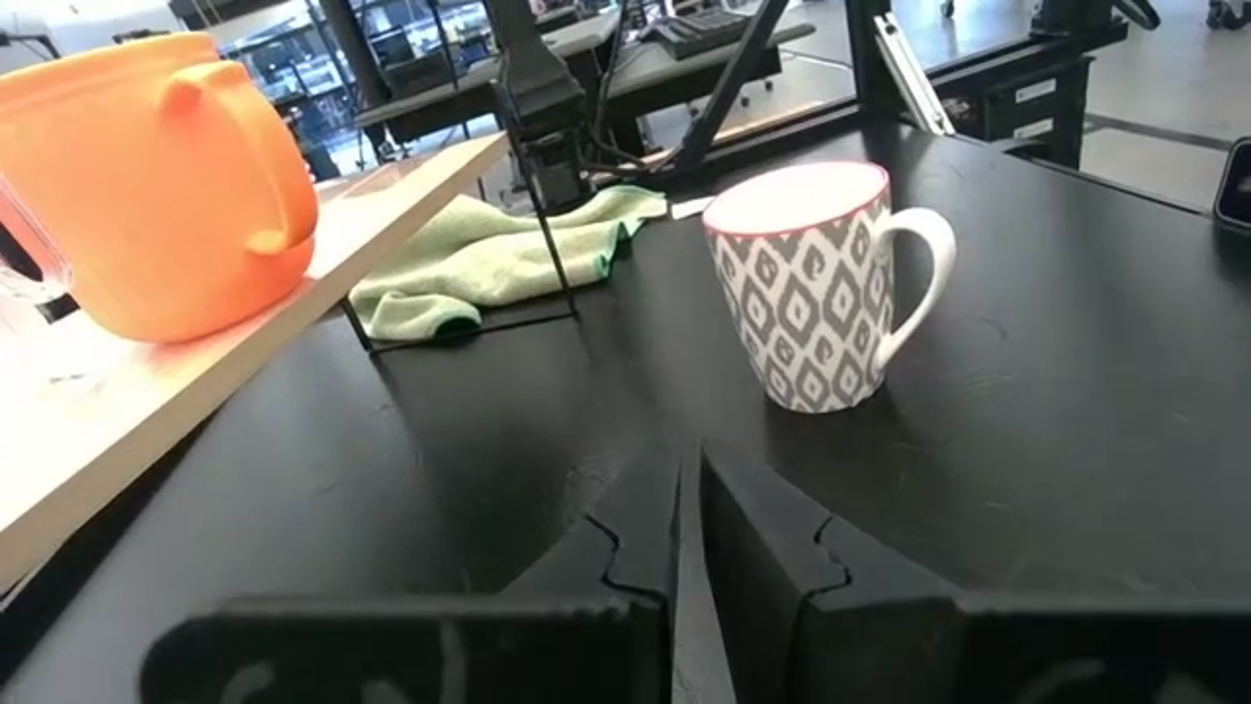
Query: Would moving the handle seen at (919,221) a bit to the right, as the camera sees it, bring it sideways closer to the orange mug seen at (153,163)?
(1) no (2) yes
Result: (1) no
Query: Would a gripper nudging the handle straight to the image's vertical midline push it right or left?
(1) right (2) left
Result: (2) left
Query: If the arm must stay on the far side of the orange mug seen at (153,163) from the white mug seen at (802,225), which side of the orange mug seen at (153,163) should it be on, left or right?
(1) left (2) right
Result: (1) left
